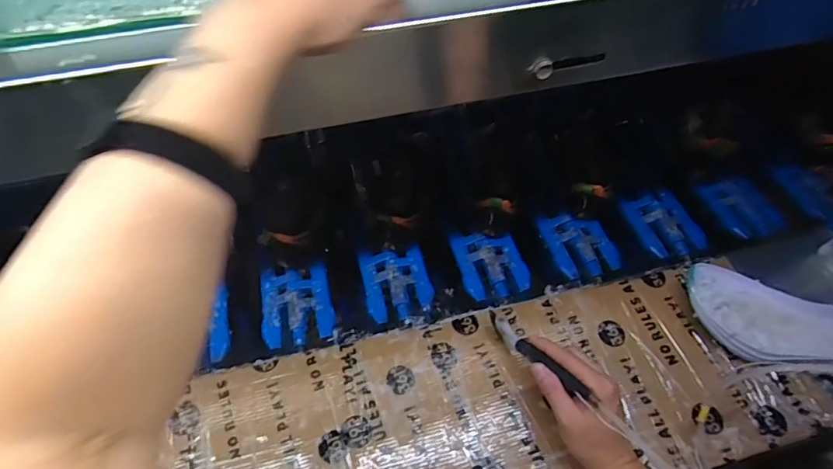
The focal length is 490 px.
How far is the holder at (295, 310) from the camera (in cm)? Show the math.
Edges: (297, 270), (297, 348)
Physical span across the line of sight ≈ 10.7 cm
Span in pixels = 348 − 270 = 78 px
Distance from the camera = focal length × physical span / span in pixels = 490 × 10.7 / 78 = 67.2 cm
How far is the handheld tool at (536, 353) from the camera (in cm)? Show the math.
Edges: (491, 319), (594, 402)
Physical span across the line of sight ≈ 14.9 cm
Span in pixels = √((594 − 491)² + (402 − 319)²) = 132 px
Distance from the camera = focal length × physical span / span in pixels = 490 × 14.9 / 132 = 55.3 cm
